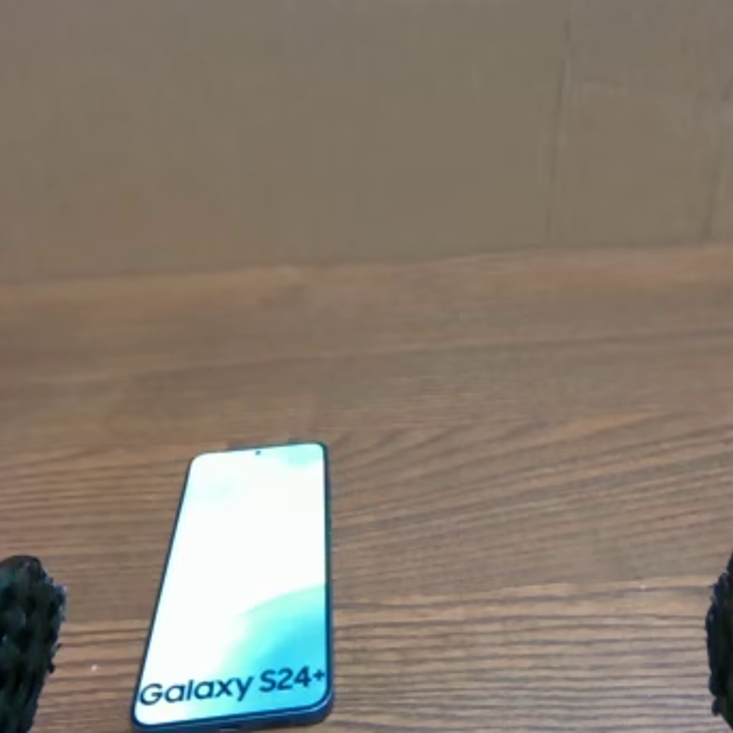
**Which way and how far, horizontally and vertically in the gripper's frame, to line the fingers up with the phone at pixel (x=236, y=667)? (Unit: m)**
0.060 to the left; 0.157 down

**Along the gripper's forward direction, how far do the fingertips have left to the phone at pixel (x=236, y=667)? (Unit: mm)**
116

